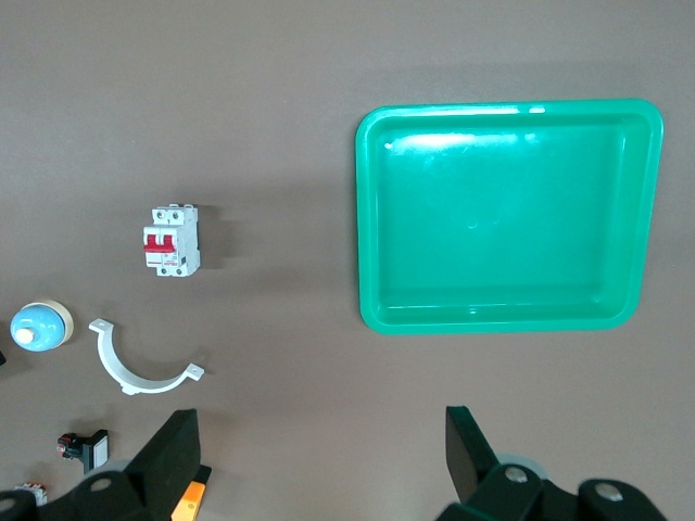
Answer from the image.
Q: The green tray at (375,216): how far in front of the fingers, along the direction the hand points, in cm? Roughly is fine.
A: Approximately 34 cm
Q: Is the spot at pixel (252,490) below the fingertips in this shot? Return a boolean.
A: True
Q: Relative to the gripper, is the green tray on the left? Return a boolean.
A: False
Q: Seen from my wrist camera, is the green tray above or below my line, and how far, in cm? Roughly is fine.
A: Up 7 cm
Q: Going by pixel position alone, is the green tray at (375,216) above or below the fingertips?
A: Above
